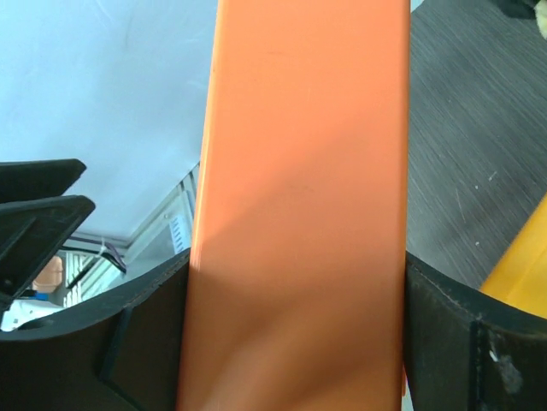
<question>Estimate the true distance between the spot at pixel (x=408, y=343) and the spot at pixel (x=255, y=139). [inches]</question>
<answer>It comes to 3.3 in.</answer>
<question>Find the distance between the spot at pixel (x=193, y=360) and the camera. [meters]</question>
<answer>0.118 m.</answer>
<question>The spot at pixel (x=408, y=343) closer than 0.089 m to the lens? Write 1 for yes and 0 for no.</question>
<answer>0</answer>
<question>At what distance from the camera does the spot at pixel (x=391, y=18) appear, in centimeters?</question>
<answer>12.4 cm.</answer>
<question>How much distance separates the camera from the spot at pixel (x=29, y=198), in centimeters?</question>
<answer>I'd say 33.8 cm.</answer>
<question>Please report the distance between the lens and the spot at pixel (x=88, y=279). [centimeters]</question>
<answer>It's roughly 79.3 cm from the lens.</answer>
